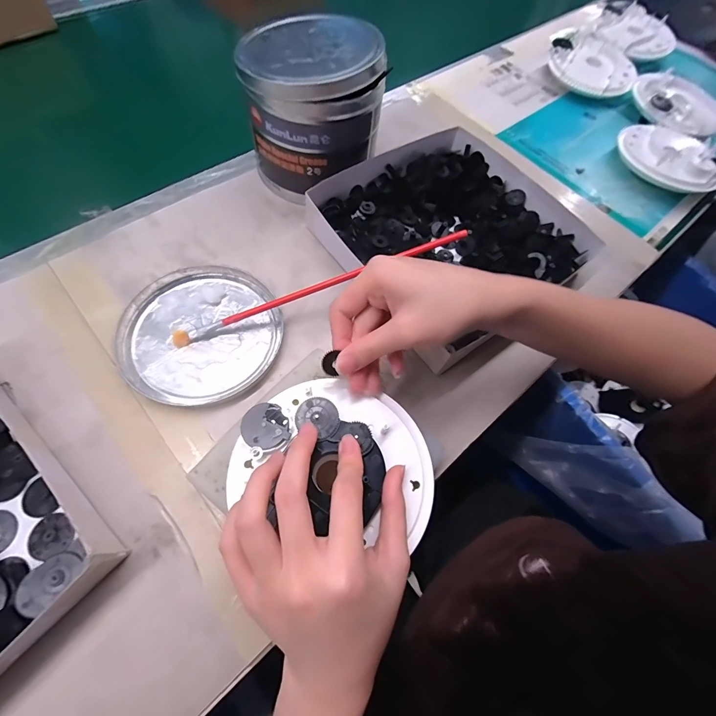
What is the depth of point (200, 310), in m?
0.28
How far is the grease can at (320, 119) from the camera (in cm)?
33.6
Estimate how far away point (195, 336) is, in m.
0.28
